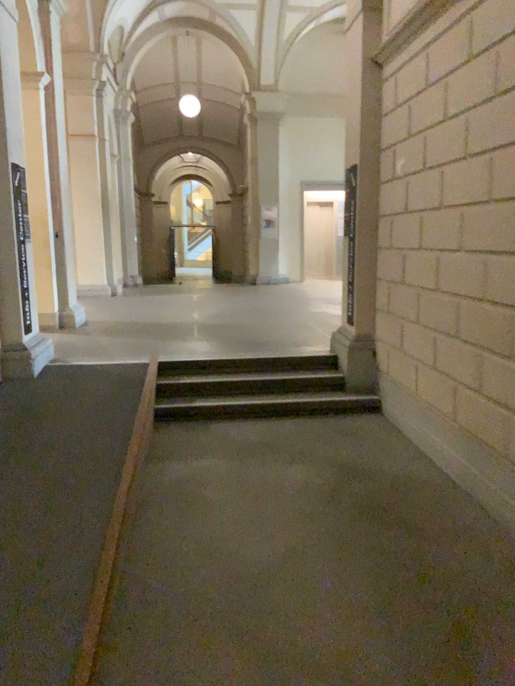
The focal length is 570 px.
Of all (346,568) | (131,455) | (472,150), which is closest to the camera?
(346,568)

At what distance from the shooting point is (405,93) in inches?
173

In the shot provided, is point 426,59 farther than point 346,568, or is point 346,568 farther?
point 426,59

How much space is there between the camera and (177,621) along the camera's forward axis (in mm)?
2391

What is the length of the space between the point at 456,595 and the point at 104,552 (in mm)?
1614

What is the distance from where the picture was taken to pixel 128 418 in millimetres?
4215

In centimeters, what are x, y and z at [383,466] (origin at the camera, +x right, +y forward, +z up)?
(89, 399, -91)

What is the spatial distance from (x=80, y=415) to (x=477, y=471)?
276cm

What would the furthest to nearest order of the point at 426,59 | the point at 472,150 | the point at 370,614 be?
the point at 426,59
the point at 472,150
the point at 370,614

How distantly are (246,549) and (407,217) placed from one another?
278 centimetres

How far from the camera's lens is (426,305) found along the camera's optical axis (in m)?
4.13

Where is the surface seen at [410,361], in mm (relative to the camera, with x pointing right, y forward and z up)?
(1205, 4484, -206)

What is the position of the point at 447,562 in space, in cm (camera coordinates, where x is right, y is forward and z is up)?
(94, 281, -111)

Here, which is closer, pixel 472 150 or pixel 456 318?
pixel 472 150

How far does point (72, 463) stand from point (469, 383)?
249 centimetres

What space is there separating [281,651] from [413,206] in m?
3.21

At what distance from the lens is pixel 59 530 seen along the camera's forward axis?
9.30 ft

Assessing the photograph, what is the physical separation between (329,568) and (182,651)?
0.84m

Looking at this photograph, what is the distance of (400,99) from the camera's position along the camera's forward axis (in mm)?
4523

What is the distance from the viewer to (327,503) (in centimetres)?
342

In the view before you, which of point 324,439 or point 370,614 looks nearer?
point 370,614

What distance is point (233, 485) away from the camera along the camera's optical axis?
3.70 m

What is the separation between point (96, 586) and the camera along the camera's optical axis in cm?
242
